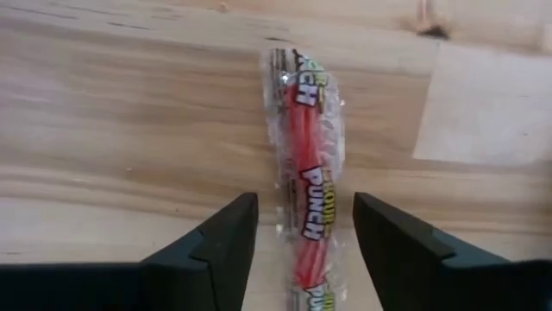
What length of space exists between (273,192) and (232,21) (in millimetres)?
61

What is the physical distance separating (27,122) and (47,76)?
0.017m

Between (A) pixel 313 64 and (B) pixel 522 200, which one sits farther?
(B) pixel 522 200

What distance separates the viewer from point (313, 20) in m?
0.095

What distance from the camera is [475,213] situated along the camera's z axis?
4.99 inches

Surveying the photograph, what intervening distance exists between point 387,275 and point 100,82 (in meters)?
0.108

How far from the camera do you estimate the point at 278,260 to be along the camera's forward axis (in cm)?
11.5

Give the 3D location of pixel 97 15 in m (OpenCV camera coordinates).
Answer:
(-0.057, -0.043, 0.086)

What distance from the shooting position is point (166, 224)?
0.107 metres

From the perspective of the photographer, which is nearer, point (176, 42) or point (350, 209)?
point (176, 42)

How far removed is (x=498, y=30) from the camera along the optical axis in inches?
4.17

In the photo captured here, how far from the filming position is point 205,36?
92 millimetres

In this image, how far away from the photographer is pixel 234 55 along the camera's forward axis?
93 millimetres

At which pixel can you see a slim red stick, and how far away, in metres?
(306, 130), 0.092 metres

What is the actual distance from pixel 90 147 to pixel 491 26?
153 millimetres

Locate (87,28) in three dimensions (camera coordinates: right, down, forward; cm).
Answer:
(-6.0, -3.9, 8.6)

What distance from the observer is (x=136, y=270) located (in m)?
0.034
